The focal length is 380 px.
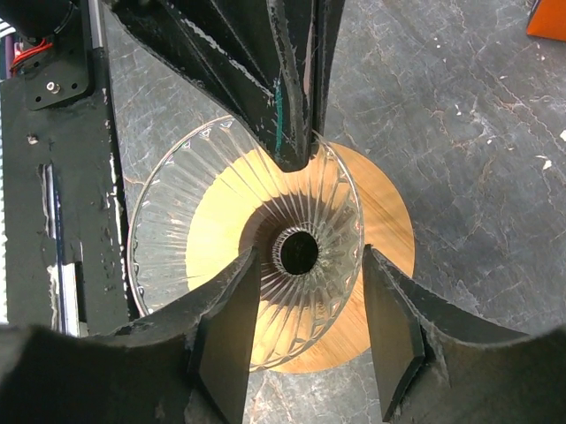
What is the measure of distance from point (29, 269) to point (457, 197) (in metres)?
0.364

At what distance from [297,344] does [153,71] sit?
0.994ft

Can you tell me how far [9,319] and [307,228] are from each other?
299 millimetres

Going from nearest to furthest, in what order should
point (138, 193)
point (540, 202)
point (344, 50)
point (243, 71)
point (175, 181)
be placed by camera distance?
point (243, 71) → point (175, 181) → point (540, 202) → point (344, 50) → point (138, 193)

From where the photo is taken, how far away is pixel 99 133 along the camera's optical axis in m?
0.369

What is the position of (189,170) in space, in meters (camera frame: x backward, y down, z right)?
(-0.197, -0.021, -0.046)

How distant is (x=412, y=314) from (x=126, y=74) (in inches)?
14.92

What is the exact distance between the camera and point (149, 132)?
0.355 metres

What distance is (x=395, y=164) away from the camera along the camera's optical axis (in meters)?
0.286

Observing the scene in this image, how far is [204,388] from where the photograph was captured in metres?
0.075

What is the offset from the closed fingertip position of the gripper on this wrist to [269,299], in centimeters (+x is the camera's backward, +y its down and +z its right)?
(-4.2, 2.6, -1.8)

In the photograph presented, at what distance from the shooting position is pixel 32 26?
37.8 centimetres

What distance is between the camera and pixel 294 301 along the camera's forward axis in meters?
0.186

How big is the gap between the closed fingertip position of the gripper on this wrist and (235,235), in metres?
0.066

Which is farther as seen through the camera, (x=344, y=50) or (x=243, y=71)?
(x=344, y=50)

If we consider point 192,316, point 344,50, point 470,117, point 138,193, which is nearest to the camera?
point 192,316

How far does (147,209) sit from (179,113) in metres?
0.183

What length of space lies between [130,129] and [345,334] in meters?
0.282

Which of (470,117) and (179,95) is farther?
(179,95)

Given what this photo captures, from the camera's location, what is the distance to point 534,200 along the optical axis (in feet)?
0.830

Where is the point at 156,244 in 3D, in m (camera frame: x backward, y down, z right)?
(-0.193, 0.016, -0.062)

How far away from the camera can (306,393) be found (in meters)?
0.269

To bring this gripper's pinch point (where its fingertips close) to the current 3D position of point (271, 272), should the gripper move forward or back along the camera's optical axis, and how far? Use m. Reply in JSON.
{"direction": "forward", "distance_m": 0.051}

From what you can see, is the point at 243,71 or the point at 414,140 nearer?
the point at 243,71

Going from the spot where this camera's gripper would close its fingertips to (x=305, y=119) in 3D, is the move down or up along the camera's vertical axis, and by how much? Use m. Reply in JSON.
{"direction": "up", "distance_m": 0.048}

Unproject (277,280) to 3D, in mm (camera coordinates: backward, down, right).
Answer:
(-196, 35, -3)

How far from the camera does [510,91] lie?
27.3 cm
